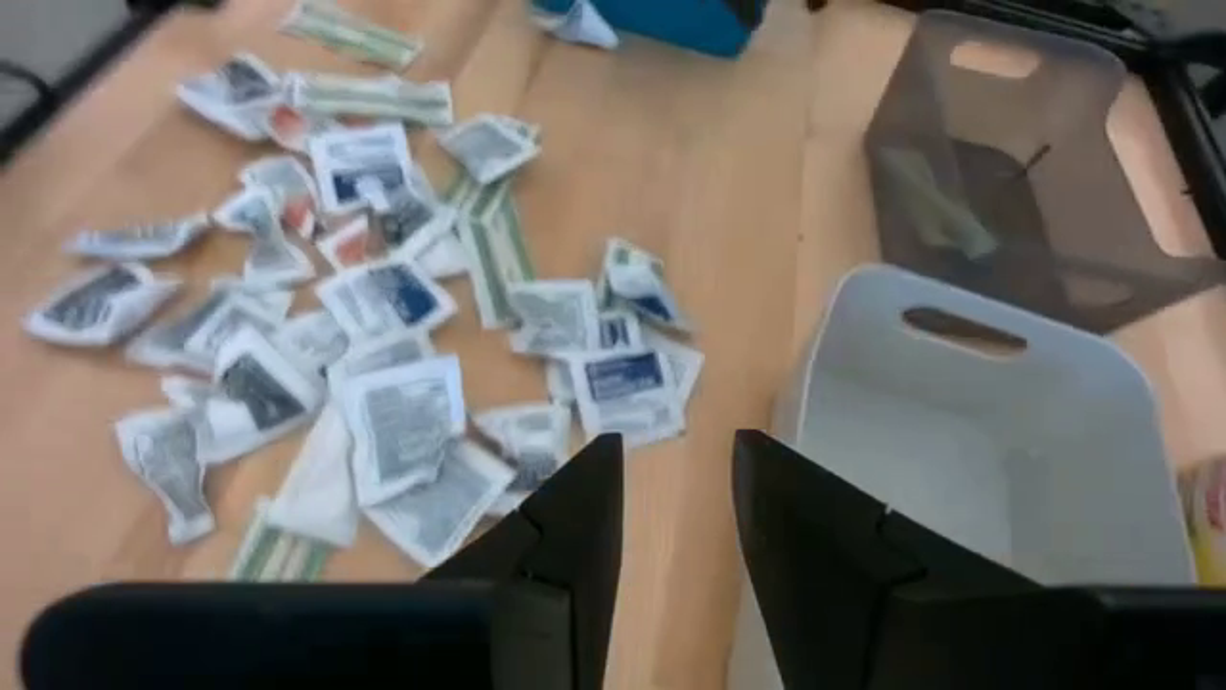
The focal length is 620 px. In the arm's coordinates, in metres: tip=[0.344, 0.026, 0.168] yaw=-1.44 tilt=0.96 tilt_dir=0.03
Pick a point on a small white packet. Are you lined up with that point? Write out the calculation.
Small white packet: at (491, 150)
Where the gripper would land, going straight down: (583, 632)
Offset right in the image ~ -0.066 m
Offset up in the image ~ 0.253 m
Image right, in the arm's axes = (cos(yaw), sin(yaw)) = (cos(-1.44), sin(-1.44)) = (0.130, -0.991)
Image up, in the arm's axes = (-sin(yaw), cos(yaw)) = (0.991, 0.130)
Move = offset right * image right + offset up * image up = -0.066 * (0.130, -0.991) + 0.253 * (0.991, 0.130) = (0.242, 0.098) m
Target = tip + move = (0.344, 0.026) + (0.242, 0.098) = (0.586, 0.124) m
Distance to move = sqrt(0.242**2 + 0.098**2) = 0.261 m
Lined up (within 0.02 m)? 0.261 >= 0.02, so no
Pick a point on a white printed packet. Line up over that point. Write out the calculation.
White printed packet: at (108, 299)
Where the gripper would land, going straight down: (583, 632)
Offset right in the image ~ -0.223 m
Offset up in the image ~ 0.128 m
Image right, in the arm's axes = (cos(yaw), sin(yaw)) = (cos(-1.44), sin(-1.44)) = (0.130, -0.991)
Image up, in the arm's axes = (-sin(yaw), cos(yaw)) = (0.991, 0.130)
Move = offset right * image right + offset up * image up = -0.223 * (0.130, -0.991) + 0.128 * (0.991, 0.130) = (0.098, 0.238) m
Target = tip + move = (0.344, 0.026) + (0.098, 0.238) = (0.442, 0.264) m
Distance to move = sqrt(0.098**2 + 0.238**2) = 0.257 m
Lined up before moving (within 0.02 m)? 0.257 >= 0.02, so no
